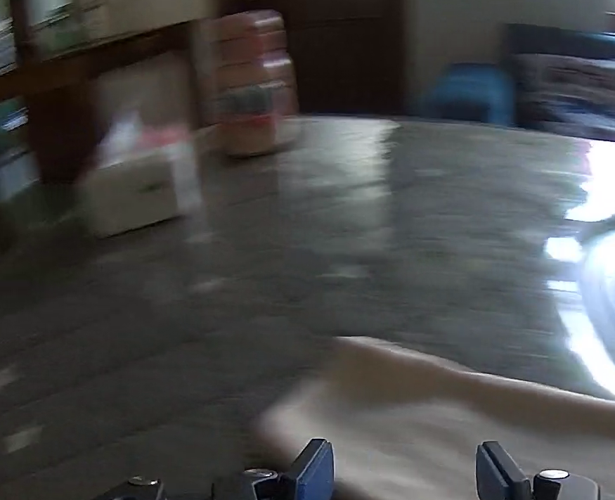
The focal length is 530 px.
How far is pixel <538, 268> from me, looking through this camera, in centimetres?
31.5cm
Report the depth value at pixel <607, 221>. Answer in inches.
14.5in
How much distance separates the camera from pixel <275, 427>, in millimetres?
211mm
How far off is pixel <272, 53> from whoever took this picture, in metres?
0.536m
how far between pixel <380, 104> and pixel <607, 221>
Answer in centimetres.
196.6cm
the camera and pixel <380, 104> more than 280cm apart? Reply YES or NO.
NO
